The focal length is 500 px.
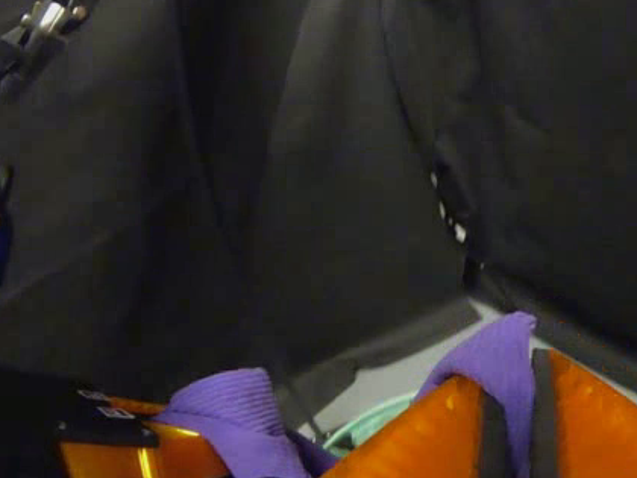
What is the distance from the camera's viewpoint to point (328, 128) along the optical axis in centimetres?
101.3

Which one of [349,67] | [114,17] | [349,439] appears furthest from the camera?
[349,67]

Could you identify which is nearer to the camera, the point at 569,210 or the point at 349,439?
the point at 349,439

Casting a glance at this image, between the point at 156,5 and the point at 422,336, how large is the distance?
1.030 m

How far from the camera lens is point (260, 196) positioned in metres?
1.025

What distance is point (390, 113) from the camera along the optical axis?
1041mm

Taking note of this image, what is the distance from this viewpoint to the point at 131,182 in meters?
0.925

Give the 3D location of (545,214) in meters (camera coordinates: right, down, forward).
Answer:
(0.459, -0.049, 0.913)

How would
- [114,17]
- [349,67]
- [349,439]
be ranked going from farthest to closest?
[349,67] → [114,17] → [349,439]

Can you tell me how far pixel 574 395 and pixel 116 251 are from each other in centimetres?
99.7

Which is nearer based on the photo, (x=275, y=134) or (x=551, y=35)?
(x=551, y=35)

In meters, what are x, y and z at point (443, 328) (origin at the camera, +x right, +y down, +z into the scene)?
(0.310, 0.269, 1.227)

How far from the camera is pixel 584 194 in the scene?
797mm

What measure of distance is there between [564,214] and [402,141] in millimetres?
413

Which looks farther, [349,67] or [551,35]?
[349,67]

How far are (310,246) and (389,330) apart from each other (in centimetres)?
34.7

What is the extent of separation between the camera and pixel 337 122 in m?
1.014

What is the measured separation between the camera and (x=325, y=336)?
3.935ft

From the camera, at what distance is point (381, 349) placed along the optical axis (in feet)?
3.845

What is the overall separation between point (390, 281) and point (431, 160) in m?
0.354

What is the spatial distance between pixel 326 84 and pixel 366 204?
1.036 ft

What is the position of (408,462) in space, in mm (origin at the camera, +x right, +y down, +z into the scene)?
(14, 55, 95)

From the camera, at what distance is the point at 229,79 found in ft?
3.005
